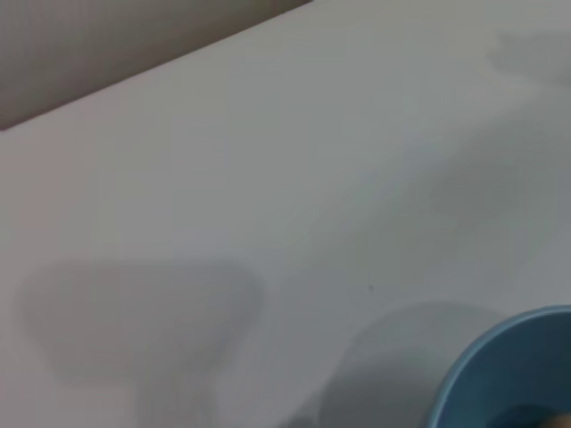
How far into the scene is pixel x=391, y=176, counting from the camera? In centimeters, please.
30.7 cm
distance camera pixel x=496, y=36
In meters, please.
0.387 m
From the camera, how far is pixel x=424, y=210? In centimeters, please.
29.8 cm
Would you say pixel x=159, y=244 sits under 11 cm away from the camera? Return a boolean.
false
